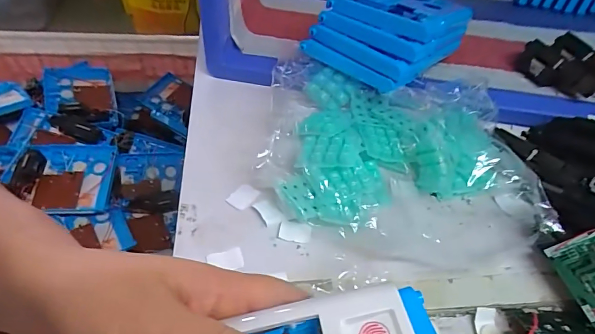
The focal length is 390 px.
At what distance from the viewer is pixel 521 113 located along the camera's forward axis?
46.9 centimetres

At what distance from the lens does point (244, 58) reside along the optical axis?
499 mm

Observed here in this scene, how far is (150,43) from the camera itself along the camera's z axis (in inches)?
38.80

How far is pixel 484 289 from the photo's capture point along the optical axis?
1.100 feet

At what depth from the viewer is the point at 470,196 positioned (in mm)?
398

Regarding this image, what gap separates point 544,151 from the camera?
16.15 inches

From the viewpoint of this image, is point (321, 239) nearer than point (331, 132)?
Yes

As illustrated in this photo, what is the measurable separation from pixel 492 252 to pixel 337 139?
18.1 cm

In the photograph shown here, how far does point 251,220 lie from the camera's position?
357 mm

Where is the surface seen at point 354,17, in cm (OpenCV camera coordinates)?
(6.7, -17.6, 45.3)

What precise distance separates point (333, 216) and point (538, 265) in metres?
0.20

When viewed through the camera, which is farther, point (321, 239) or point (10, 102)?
point (10, 102)

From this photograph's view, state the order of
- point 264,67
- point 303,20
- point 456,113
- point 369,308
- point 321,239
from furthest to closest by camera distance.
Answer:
point 303,20 → point 264,67 → point 456,113 → point 321,239 → point 369,308

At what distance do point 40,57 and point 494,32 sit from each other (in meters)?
1.04

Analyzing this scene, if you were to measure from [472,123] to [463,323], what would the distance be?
19.0cm

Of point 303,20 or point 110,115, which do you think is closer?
point 303,20

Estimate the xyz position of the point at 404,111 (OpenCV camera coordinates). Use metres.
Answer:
(0.118, -0.061, 0.423)

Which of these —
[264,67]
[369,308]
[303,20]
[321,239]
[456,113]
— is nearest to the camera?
[369,308]

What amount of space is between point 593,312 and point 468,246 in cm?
10.1

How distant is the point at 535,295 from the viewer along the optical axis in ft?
1.10

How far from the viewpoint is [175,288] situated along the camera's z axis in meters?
0.18

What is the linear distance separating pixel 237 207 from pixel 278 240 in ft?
0.17

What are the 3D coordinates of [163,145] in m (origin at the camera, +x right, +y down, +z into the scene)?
(-0.299, -0.048, 0.860)
